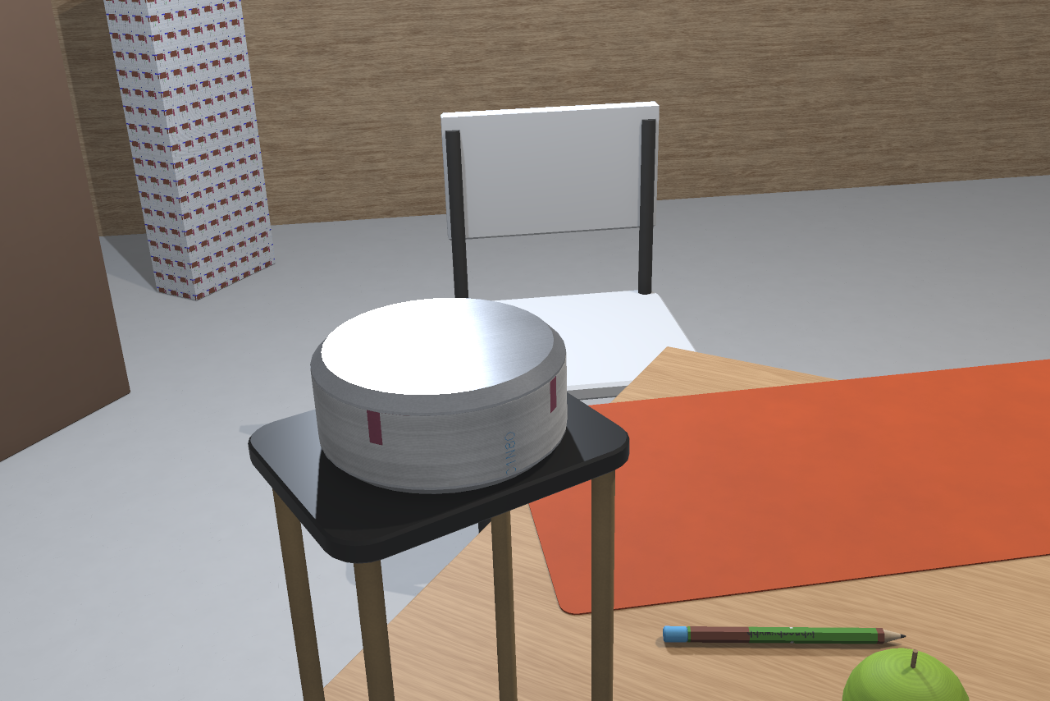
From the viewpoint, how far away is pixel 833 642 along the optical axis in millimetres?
650

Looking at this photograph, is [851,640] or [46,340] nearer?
[851,640]

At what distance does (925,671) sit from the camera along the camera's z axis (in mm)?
545

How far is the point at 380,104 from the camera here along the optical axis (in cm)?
403.2

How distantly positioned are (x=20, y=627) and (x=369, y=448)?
6.448 feet

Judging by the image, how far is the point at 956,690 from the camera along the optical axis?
0.542 m

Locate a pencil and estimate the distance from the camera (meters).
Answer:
(778, 634), 0.650 meters

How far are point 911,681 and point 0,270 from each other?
241.2 centimetres

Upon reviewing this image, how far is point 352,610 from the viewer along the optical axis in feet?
6.653

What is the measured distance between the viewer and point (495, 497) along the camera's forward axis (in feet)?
1.097

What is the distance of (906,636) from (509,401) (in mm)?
431

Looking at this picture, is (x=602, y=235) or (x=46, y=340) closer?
(x=46, y=340)

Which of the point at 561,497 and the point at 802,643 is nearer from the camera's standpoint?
the point at 802,643

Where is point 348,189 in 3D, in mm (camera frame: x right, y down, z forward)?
(-686, -626, 4151)

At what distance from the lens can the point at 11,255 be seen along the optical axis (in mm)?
2487

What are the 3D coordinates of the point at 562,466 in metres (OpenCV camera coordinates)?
(0.012, 0.038, 0.349)

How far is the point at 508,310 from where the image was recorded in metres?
0.378

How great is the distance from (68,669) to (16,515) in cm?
58.7
